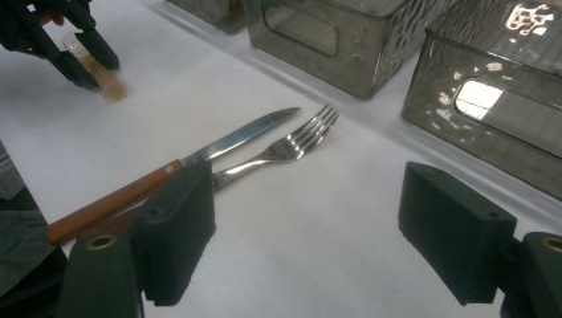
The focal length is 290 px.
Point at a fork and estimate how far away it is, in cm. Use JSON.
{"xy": [293, 146], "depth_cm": 22.9}
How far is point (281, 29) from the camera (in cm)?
26.5
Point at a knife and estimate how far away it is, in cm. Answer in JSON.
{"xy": [62, 229], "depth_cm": 19.3}
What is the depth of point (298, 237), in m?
0.19
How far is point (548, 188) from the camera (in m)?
0.19
